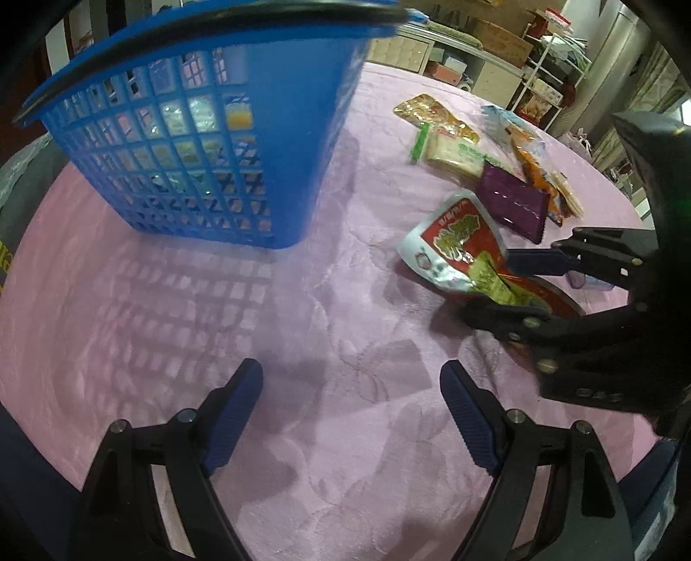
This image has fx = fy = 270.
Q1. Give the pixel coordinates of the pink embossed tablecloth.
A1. (302, 431)

